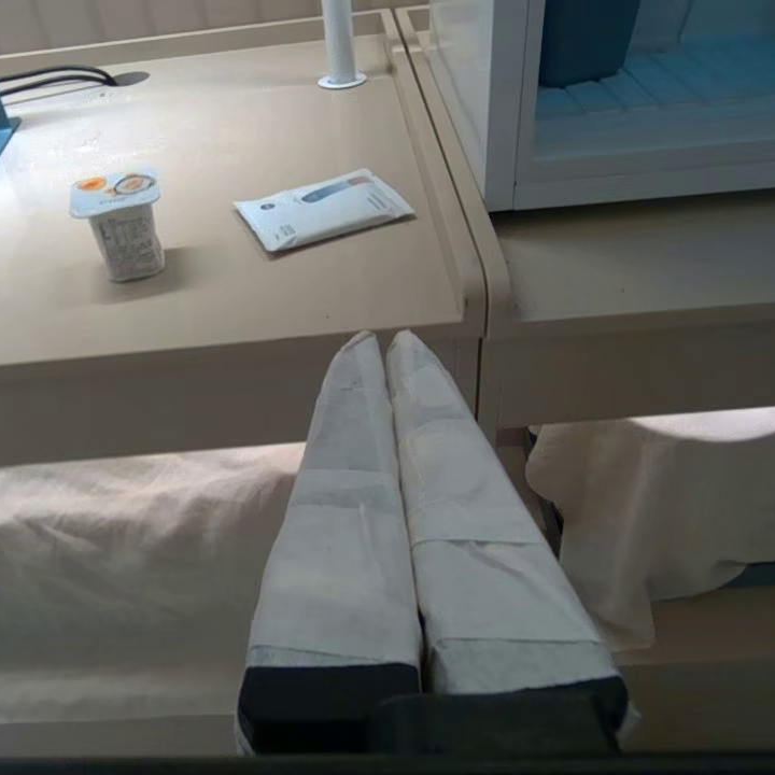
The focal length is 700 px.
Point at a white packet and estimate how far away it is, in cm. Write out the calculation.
Pixel: (320, 211)
Edge pixels: (252, 228), (394, 190)
Apparent size = √((394 - 252)² + (228 - 190)²) = 147 px
Physical size ≈ 12.3 cm
Depth = focal length · physical size / apparent size = 700 · 12.3 / 147 = 58.6 cm
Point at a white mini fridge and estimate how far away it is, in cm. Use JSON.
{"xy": [760, 93], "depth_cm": 53.1}
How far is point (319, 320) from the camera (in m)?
0.462
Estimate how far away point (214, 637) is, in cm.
79.9
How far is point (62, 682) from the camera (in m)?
0.820
